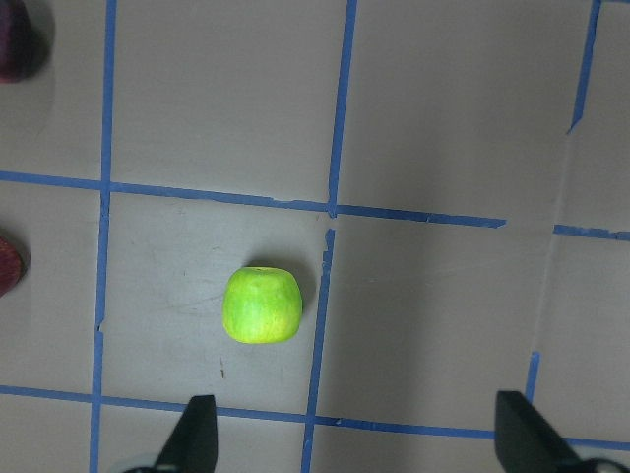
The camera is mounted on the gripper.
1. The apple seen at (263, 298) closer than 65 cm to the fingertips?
Yes.
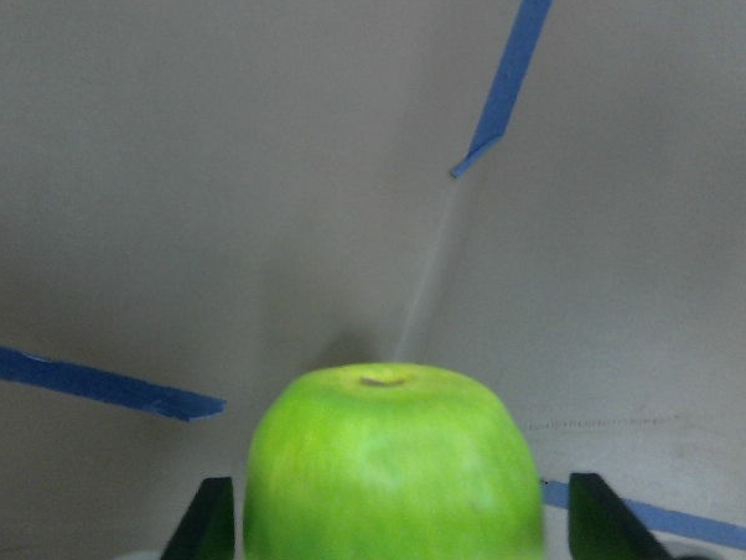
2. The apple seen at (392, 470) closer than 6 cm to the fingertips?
Yes.
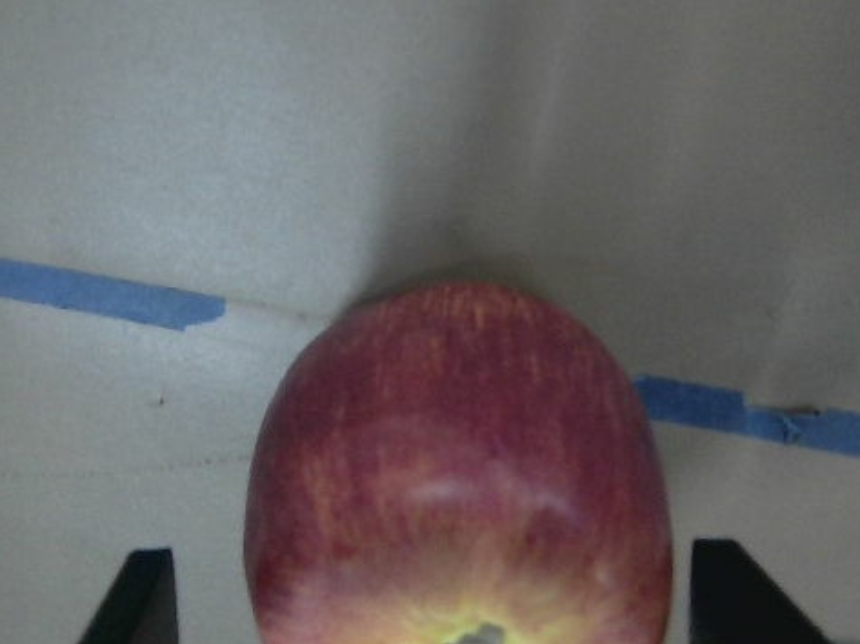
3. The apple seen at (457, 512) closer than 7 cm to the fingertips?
Yes.
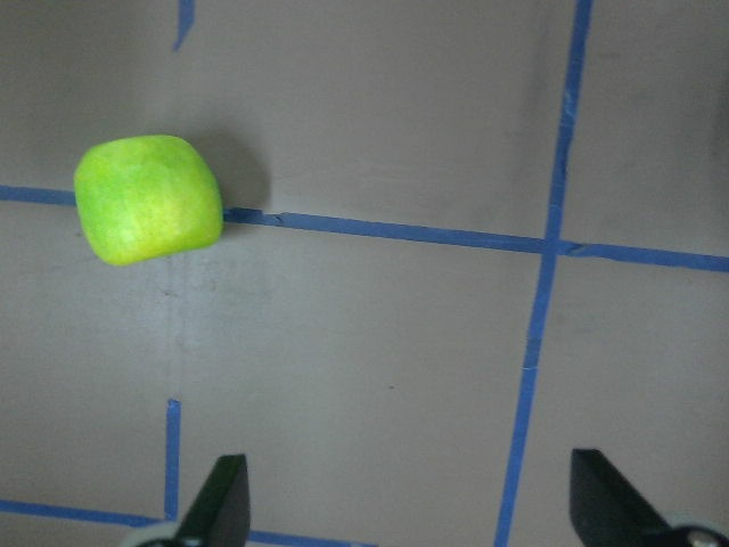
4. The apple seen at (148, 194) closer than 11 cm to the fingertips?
No.
